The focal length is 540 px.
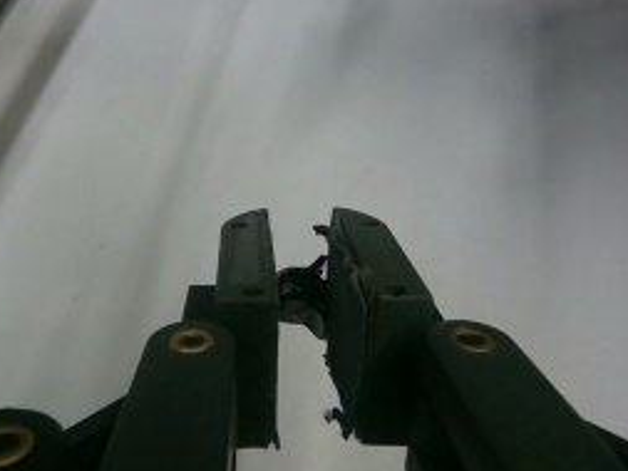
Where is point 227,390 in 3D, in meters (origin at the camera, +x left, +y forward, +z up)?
(0.010, 0.062, -0.018)

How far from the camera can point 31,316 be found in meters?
0.162

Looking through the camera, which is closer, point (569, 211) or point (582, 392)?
point (582, 392)

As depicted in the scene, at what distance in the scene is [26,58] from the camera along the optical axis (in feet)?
0.716

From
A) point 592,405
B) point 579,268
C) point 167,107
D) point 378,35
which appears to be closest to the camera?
point 592,405

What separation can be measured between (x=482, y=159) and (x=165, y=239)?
0.120 meters

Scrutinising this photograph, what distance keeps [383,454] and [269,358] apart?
0.088 m

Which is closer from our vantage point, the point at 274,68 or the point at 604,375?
the point at 604,375

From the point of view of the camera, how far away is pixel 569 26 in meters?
0.251

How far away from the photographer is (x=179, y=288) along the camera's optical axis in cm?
17.2

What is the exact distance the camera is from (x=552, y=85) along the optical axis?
23.1 centimetres

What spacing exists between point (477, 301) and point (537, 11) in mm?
151

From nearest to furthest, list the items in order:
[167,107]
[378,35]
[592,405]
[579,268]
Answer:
[592,405] → [579,268] → [167,107] → [378,35]

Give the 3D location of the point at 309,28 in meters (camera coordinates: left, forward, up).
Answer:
(0.003, 0.239, 0.091)

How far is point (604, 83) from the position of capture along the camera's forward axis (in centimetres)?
23.5

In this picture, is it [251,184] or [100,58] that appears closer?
[251,184]

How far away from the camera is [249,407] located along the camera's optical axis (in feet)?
0.267

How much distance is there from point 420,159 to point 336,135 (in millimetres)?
33

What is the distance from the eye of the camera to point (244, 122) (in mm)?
209

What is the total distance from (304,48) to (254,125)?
0.048m

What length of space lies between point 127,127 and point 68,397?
10.4 centimetres

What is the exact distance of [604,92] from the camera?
23.1 cm

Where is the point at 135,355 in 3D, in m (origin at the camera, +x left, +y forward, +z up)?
(0.055, 0.159, -0.037)
